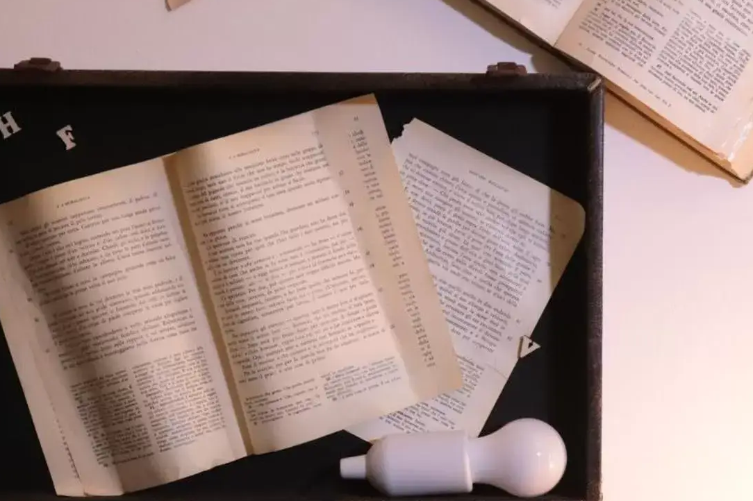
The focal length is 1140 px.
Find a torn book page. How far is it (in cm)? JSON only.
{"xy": [479, 266], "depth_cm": 74.8}
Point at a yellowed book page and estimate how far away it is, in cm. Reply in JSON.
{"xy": [315, 275], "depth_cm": 73.4}
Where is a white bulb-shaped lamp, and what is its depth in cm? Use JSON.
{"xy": [464, 462], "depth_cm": 70.4}
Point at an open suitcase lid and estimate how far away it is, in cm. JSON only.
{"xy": [199, 115], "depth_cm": 72.7}
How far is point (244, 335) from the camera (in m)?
0.736
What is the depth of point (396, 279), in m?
0.743
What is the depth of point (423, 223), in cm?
74.6
